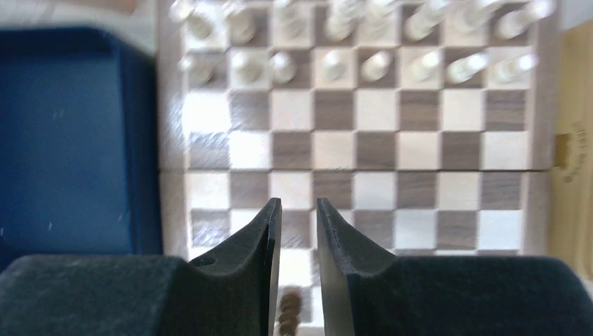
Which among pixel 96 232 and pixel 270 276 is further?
pixel 96 232

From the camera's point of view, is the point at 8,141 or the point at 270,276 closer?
the point at 270,276

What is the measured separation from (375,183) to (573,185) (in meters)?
0.132

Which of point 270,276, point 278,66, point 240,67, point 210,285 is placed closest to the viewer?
point 210,285

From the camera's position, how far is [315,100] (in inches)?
8.61

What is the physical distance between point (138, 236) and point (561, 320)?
22.3 cm

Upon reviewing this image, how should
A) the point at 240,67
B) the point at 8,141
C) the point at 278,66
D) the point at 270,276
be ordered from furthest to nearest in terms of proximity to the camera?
the point at 8,141 > the point at 240,67 > the point at 278,66 > the point at 270,276

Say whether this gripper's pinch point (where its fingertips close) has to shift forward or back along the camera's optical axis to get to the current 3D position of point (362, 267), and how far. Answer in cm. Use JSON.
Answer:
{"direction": "back", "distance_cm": 8.1}

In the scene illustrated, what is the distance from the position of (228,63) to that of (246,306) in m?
0.195

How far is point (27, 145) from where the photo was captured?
25.4 cm

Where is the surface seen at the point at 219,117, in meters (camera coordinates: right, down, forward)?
(-0.060, -0.040, 0.222)

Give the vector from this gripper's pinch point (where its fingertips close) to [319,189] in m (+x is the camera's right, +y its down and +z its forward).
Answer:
(0.015, -0.003, 0.074)

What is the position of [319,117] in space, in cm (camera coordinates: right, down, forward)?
(1.2, -4.0, 22.0)

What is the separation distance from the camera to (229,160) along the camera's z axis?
0.737ft

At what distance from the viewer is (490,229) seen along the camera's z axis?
0.221 metres

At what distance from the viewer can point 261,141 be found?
22.2 cm

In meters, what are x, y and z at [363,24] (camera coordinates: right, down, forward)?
(0.042, -0.101, 0.205)

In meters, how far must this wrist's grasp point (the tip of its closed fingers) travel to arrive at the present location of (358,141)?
0.090

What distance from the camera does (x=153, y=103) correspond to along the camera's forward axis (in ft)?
0.724

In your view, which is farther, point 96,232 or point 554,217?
point 96,232

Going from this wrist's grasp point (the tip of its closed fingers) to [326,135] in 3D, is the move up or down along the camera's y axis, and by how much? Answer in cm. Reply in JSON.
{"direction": "up", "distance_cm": 4.2}

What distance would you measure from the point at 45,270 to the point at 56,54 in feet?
0.962

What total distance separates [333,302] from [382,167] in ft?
0.506

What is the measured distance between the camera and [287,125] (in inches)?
8.70

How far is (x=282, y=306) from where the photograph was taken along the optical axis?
21.8cm

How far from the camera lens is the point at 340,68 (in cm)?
21.4

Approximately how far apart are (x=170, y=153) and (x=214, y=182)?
0.127 ft
